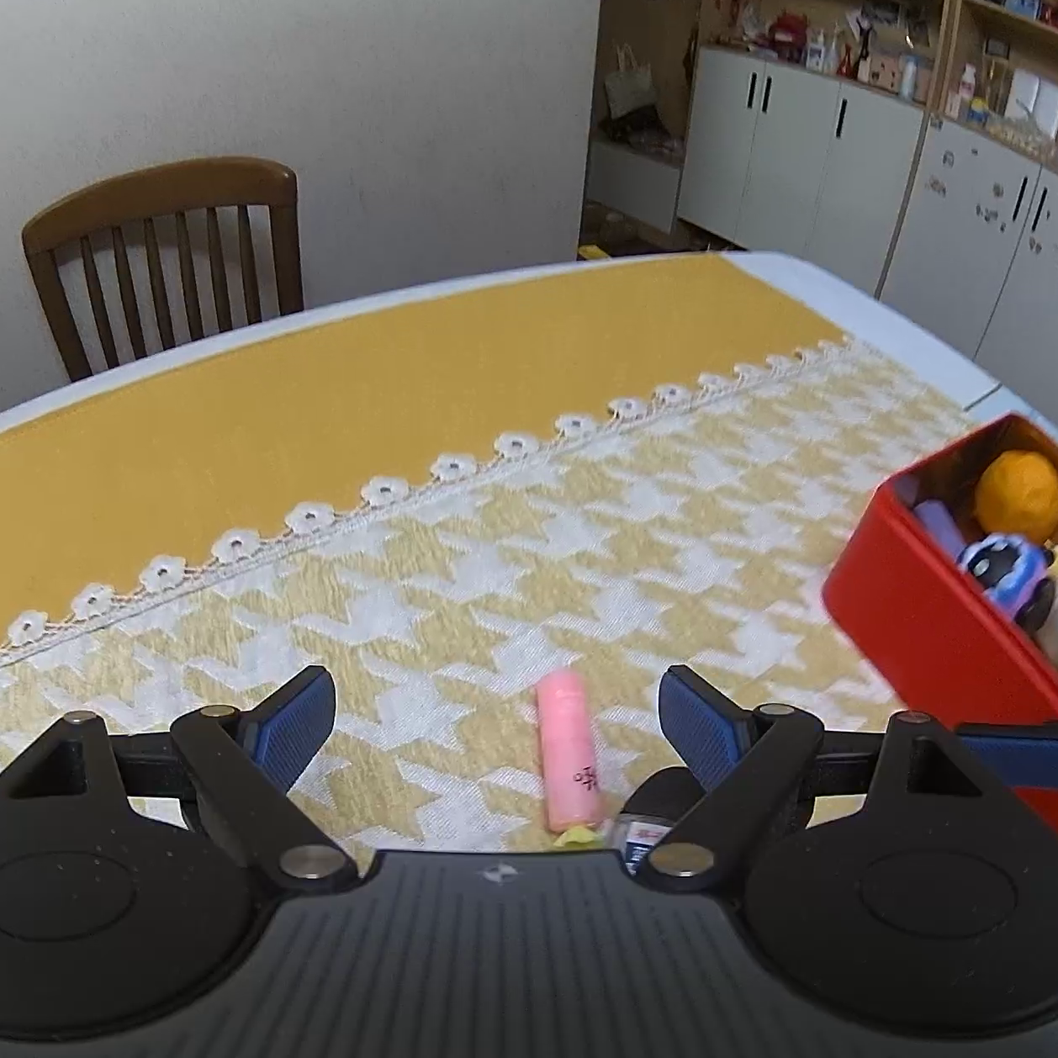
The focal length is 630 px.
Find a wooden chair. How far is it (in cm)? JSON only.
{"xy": [168, 196], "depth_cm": 73.1}
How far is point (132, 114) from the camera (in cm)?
67.7
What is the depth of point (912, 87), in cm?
133.4
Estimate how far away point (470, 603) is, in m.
0.241
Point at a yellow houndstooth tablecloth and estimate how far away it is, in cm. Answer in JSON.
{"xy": [421, 588], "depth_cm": 24.5}
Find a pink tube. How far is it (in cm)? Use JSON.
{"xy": [570, 748], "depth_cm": 18.7}
